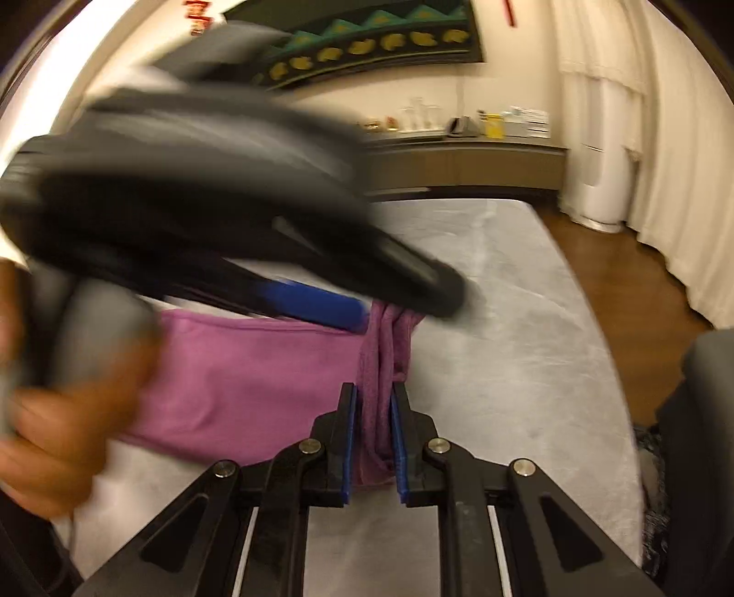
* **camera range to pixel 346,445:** 7.5 cm
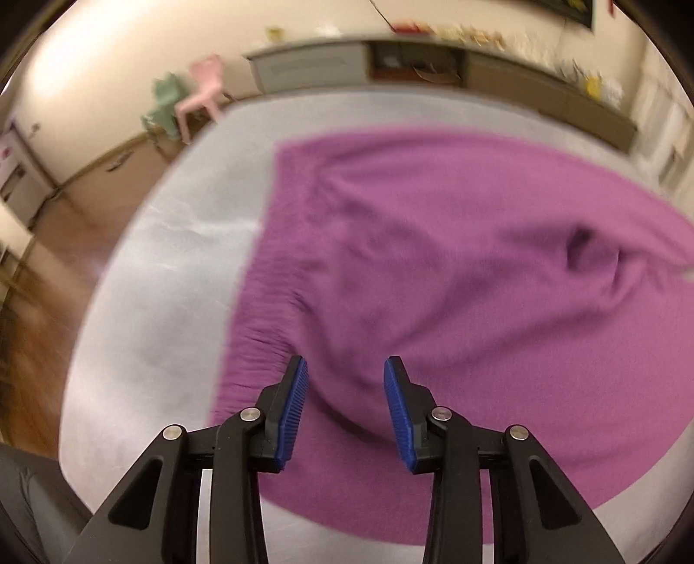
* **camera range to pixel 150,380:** 15.2 cm
